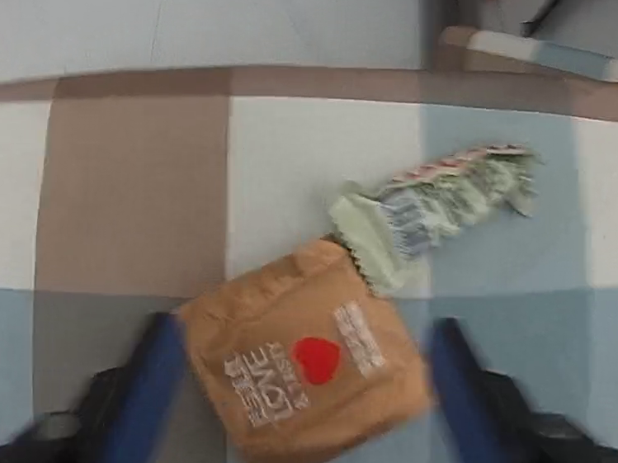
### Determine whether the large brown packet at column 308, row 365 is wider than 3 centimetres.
yes

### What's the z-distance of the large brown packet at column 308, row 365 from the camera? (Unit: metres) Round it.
Close to 0.14 metres.

